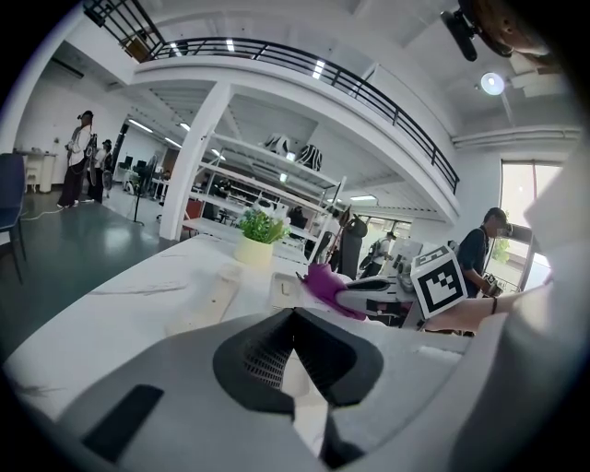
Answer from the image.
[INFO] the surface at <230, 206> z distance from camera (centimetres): 176.1
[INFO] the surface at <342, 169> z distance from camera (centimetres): 326.4
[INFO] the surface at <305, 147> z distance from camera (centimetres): 170.8
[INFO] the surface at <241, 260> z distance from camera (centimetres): 41.0
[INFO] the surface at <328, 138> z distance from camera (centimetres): 223.9
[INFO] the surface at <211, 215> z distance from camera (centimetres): 265.2
